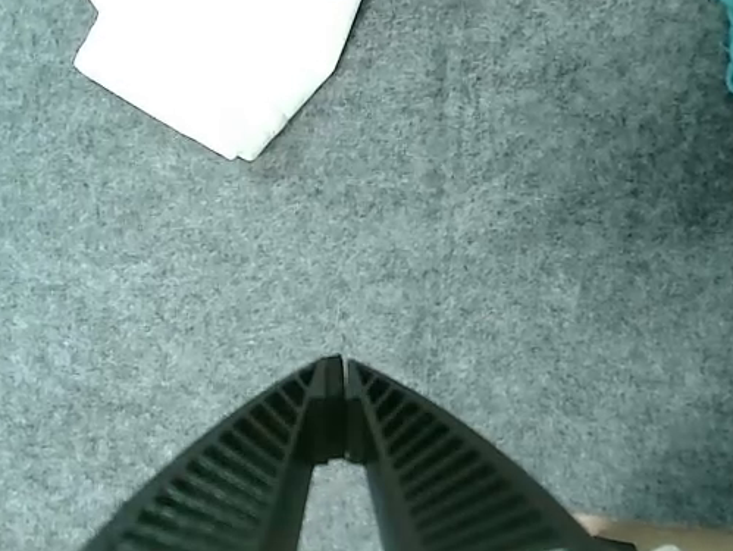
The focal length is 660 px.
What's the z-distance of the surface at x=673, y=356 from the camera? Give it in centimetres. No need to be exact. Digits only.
22
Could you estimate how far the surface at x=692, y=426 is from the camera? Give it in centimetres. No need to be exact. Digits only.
22
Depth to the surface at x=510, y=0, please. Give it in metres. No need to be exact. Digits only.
0.22
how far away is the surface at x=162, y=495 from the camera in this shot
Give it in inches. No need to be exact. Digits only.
4
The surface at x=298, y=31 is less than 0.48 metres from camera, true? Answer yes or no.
yes
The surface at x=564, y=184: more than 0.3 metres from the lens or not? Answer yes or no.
no
